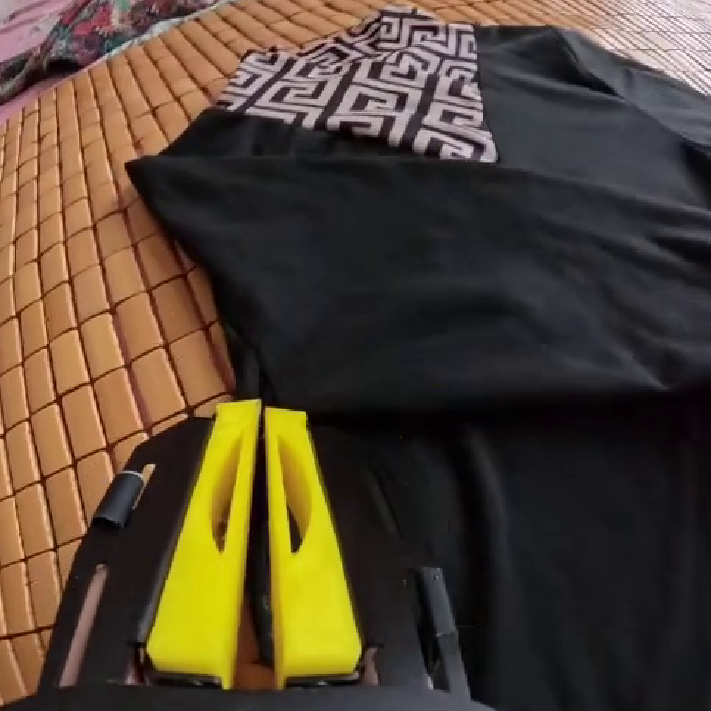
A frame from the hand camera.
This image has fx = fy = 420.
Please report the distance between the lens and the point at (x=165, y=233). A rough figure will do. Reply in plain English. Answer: In camera coordinates, the point at (x=165, y=233) has a depth of 23 centimetres.
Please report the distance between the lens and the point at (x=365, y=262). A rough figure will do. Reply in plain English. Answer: In camera coordinates, the point at (x=365, y=262) has a depth of 21 centimetres.
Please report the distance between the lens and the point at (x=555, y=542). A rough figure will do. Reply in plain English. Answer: In camera coordinates, the point at (x=555, y=542) has a depth of 15 centimetres.
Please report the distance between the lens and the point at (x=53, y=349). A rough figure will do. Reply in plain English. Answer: In camera coordinates, the point at (x=53, y=349) has a depth of 20 centimetres.
